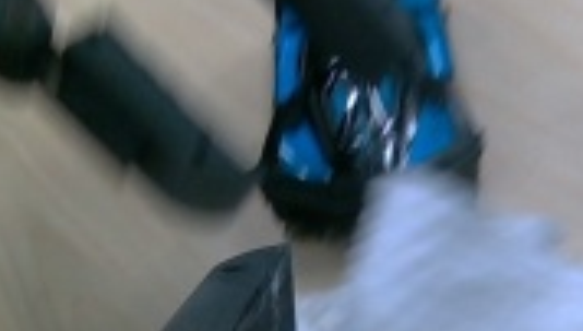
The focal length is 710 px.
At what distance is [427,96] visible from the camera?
225mm

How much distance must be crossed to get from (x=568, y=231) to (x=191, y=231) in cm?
12.4

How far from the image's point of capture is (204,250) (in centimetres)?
24.0

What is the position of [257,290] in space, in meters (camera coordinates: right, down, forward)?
(-0.004, 0.015, 0.086)

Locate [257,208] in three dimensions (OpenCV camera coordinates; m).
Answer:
(-0.011, 0.015, 0.248)

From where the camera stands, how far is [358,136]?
0.217 metres

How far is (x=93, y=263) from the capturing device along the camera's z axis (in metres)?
0.249

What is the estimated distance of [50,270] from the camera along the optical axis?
25.2cm

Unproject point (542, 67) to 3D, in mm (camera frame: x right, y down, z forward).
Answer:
(96, -38, 266)

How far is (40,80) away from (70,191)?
145 mm

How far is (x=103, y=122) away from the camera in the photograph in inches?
5.51

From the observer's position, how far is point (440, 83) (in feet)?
0.756

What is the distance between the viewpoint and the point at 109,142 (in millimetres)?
141

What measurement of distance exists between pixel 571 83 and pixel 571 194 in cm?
5.8

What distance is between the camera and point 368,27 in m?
0.171
